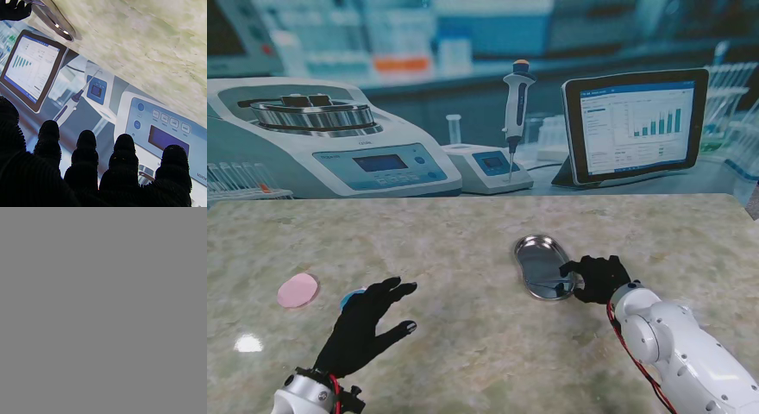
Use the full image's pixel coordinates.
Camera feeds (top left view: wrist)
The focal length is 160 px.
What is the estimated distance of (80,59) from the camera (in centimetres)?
74.6

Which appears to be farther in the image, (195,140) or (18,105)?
(18,105)

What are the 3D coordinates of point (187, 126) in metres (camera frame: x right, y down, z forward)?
(0.287, 0.080, 0.598)

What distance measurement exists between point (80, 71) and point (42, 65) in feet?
0.727

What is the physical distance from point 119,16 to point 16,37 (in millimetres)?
871

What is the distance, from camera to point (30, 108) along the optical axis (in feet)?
2.373

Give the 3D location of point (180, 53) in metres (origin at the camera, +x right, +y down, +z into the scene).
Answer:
(0.109, -0.072, 0.248)

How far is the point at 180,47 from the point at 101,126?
1.480 ft

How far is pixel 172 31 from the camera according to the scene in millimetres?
217

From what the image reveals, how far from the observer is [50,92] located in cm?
72.7

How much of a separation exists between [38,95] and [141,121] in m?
0.487

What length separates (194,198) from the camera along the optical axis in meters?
0.541

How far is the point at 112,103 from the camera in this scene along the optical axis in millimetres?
658

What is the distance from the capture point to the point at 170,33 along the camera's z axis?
0.222 m

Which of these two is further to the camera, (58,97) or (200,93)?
(58,97)

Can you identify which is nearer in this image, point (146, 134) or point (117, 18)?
point (117, 18)

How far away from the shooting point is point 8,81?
2.627 ft
